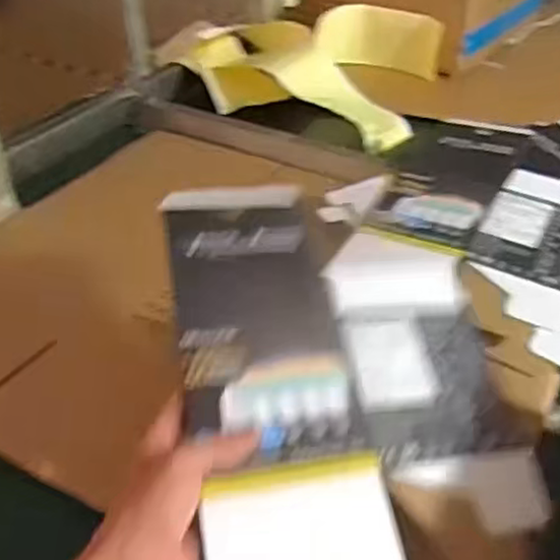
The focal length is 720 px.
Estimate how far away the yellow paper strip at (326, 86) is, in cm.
114.3
